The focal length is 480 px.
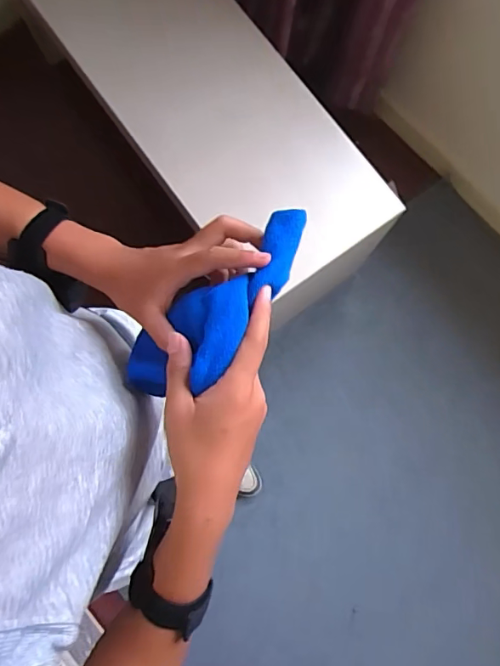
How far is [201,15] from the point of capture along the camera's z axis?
131.5cm

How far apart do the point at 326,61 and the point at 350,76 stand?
0.10m

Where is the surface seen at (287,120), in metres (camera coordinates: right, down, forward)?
(0.102, -0.572, 1.299)

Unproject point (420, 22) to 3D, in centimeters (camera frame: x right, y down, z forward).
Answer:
(47.4, -86.4, 134.5)

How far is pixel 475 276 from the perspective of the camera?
1.67 m

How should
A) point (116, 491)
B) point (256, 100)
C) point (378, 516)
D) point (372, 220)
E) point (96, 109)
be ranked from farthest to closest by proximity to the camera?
point (96, 109) > point (378, 516) > point (256, 100) > point (372, 220) > point (116, 491)

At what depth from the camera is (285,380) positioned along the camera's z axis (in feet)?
5.14

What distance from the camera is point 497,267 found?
64.68 inches

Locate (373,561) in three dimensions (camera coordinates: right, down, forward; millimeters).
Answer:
(379, 699, 1480)

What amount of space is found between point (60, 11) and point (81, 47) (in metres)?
0.10

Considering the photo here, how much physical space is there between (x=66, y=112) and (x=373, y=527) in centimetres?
180.7

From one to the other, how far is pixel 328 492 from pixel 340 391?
1.070 feet

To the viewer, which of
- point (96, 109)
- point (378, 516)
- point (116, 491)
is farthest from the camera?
point (96, 109)

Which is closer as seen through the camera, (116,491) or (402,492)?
(116,491)

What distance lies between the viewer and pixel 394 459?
160.1cm

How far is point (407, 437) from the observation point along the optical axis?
162.1 cm

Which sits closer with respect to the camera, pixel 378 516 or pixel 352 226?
pixel 352 226

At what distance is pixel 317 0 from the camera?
146.8 cm

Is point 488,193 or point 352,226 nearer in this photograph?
point 352,226

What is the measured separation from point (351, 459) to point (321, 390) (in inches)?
9.62

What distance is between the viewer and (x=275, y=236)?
0.40 metres

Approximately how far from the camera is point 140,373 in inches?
16.05

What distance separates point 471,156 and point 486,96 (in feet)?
0.60
